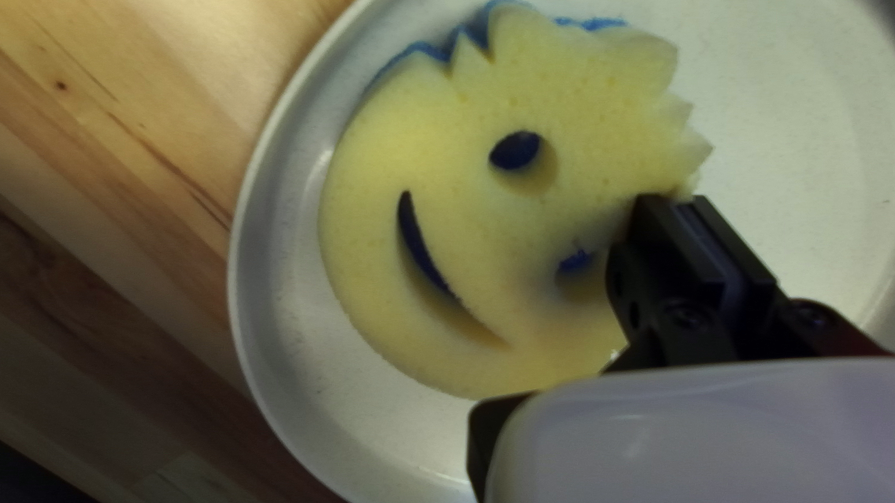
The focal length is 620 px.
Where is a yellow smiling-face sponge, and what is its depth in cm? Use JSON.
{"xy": [585, 93], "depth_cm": 14.6}
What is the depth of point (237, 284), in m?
0.177
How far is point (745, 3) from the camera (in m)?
0.175
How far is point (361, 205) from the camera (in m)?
0.161
